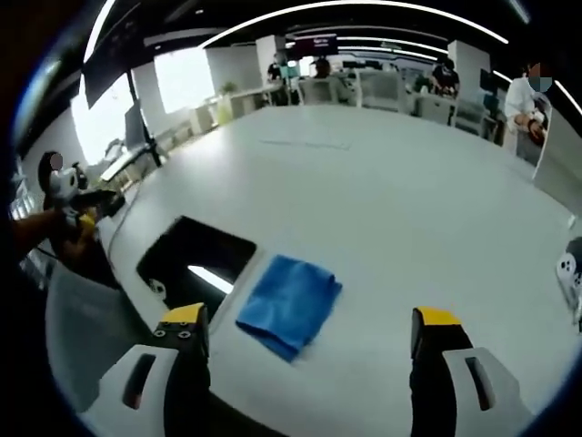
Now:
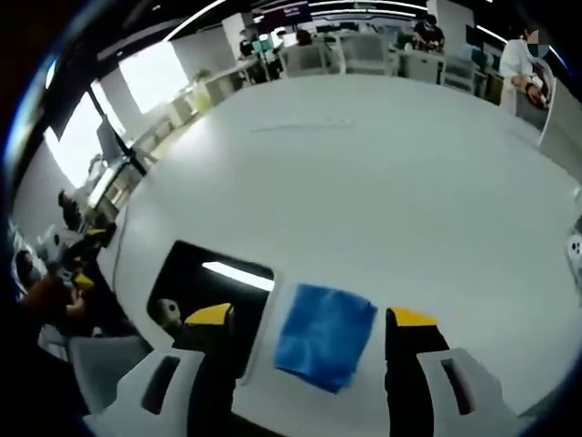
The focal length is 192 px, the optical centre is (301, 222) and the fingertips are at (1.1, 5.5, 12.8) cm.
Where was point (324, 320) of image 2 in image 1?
[290, 287]
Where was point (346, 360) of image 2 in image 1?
[303, 325]
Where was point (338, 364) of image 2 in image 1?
[295, 327]
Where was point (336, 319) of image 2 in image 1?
[300, 286]
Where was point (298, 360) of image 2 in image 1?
[260, 317]
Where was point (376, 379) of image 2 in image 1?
[334, 353]
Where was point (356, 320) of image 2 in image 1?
[318, 290]
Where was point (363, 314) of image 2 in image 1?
[326, 286]
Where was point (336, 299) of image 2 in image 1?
[303, 270]
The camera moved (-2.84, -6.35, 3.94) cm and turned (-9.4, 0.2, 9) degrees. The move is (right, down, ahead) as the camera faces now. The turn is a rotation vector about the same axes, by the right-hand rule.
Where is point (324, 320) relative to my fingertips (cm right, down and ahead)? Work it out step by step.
Match in image 1: (290, 287)
Lens distortion: too large to triangulate
Depth by eye ≈ 18.2 cm
Right of the camera ≈ 2.4 cm
Down from the camera ≈ 10.2 cm
From the fingertips = (right, down, depth) - fingertips = (2.4, 10.2, 18.2) - (1.1, 5.5, 12.8) = (1.3, 4.7, 5.4) cm
Between the fingers? no
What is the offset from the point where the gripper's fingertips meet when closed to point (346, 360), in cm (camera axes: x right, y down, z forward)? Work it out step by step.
Match in image 1: (303, 325)
Lens distortion: too large to triangulate
Depth by eye ≈ 15.4 cm
Right of the camera ≈ 4.6 cm
Down from the camera ≈ 13.9 cm
From the fingertips = (right, down, depth) - fingertips = (4.6, 13.9, 15.4) - (1.1, 5.5, 12.8) = (3.5, 8.4, 2.6) cm
Between the fingers? no
